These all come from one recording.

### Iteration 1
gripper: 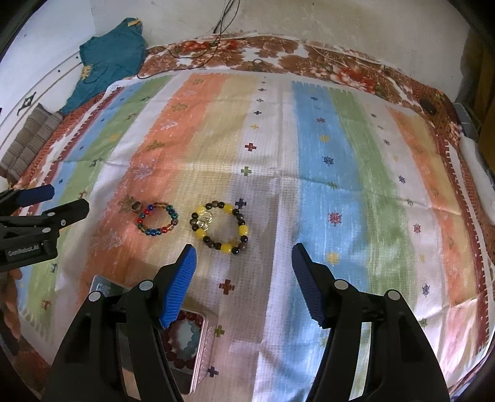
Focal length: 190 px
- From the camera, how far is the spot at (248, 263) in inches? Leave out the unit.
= 9.0
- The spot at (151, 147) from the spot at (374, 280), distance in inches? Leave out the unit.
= 17.7

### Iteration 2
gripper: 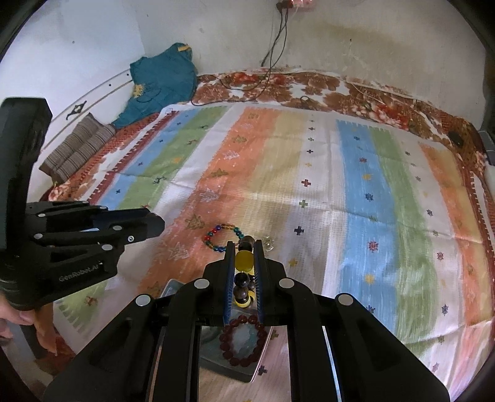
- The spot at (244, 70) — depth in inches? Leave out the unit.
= 32.2
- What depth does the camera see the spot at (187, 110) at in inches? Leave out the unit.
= 27.3
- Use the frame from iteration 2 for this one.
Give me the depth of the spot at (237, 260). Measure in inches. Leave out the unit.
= 4.4
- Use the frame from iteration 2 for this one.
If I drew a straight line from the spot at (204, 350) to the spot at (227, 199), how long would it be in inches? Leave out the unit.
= 10.8
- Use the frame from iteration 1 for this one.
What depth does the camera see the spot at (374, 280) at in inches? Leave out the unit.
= 8.3
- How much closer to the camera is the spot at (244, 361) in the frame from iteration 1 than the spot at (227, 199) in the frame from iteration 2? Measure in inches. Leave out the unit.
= 8.6
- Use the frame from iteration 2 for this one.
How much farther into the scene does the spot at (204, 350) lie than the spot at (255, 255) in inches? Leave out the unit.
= 3.9
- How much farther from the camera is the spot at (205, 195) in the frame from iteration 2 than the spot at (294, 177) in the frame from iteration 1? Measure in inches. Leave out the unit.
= 3.9
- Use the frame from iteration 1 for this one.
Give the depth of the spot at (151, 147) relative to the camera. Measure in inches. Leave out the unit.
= 13.2
